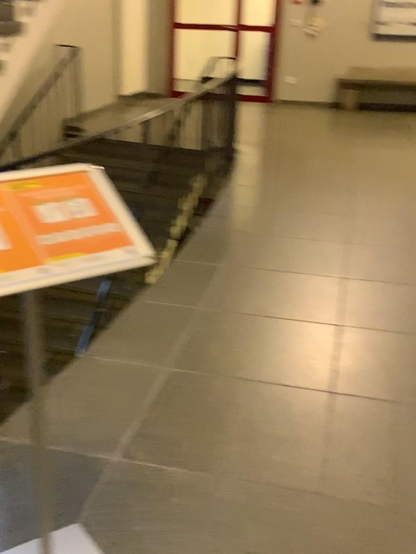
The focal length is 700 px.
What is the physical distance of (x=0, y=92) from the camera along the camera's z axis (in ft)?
11.8

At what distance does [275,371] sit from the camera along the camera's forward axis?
2.97m

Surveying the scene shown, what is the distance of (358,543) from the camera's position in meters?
2.01

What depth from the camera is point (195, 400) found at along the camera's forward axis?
8.93 ft

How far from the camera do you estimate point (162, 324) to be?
3341mm

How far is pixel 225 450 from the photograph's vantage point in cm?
242

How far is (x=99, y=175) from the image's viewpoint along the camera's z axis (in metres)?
1.61

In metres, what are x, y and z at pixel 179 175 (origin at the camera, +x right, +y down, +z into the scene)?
(-0.19, -0.67, 4.68)

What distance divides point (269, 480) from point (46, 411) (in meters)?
0.87

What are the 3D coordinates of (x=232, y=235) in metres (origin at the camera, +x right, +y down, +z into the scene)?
(0.16, -0.27, 4.66)

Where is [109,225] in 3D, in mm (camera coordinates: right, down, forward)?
(-214, -112, 1520)

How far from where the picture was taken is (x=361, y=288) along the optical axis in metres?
3.90

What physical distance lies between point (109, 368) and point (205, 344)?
0.48m

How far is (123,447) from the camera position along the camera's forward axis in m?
2.40

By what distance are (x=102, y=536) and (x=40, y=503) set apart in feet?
0.80
